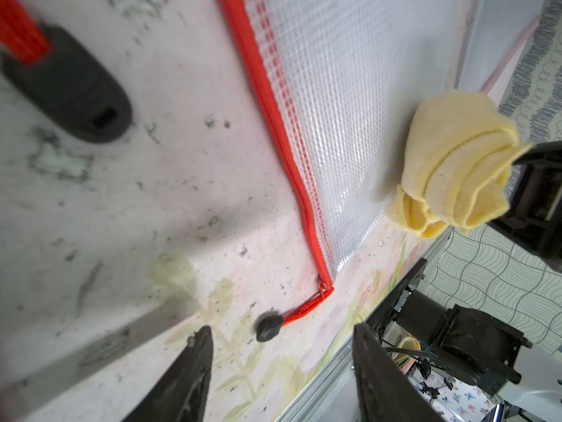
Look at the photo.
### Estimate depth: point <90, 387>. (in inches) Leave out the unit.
3.3

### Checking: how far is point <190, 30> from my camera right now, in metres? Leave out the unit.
0.060

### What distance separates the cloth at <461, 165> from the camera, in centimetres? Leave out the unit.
12.1

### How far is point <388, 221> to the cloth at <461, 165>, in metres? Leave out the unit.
0.113

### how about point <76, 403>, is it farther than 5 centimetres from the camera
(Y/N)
Y

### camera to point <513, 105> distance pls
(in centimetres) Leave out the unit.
43.6

